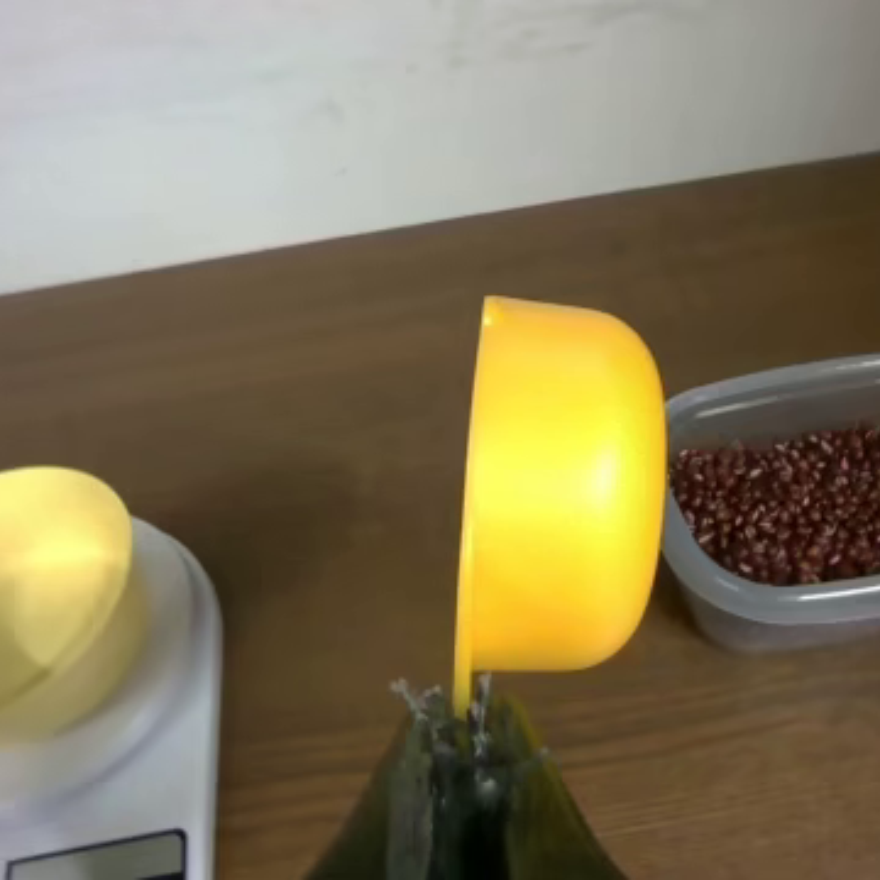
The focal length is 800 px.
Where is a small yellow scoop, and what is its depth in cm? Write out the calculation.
Pixel: (563, 497)
Opposite edges: (551, 667), (578, 309)
Span in pixels = √((578 - 551)² + (667 - 309)²) = 359 px
Actual span ≈ 4.6 cm
Distance from the camera = focal length · actual span / span in pixels = 800 · 4.6 / 359 = 10.3 cm
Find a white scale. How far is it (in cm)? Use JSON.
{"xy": [84, 805], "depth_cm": 30.9}
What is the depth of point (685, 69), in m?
0.558
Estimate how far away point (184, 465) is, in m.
0.462
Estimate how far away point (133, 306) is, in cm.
57.4
